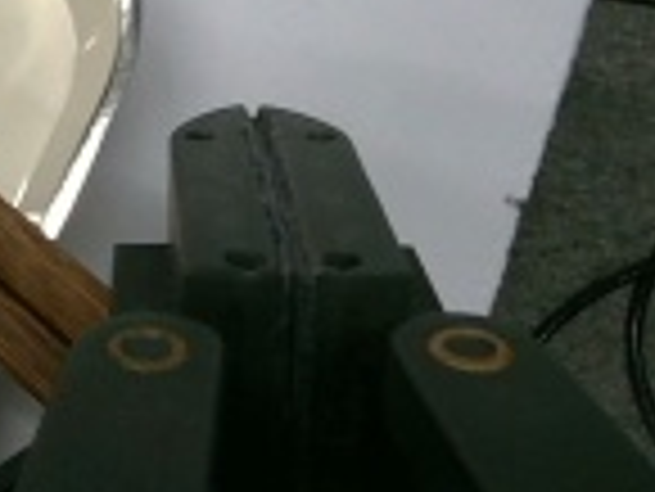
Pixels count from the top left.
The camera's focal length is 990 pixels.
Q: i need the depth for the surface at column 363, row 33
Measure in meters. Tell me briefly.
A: Its depth is about 0.139 meters.
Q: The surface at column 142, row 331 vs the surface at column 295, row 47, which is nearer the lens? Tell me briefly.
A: That's the surface at column 142, row 331.
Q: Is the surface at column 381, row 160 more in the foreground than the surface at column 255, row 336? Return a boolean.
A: false
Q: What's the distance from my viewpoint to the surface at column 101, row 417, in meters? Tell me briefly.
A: Looks like 0.062 meters.
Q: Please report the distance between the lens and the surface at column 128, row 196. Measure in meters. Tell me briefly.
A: 0.128 meters.
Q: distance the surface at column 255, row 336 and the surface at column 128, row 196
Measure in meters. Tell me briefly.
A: That's roughly 0.056 meters.
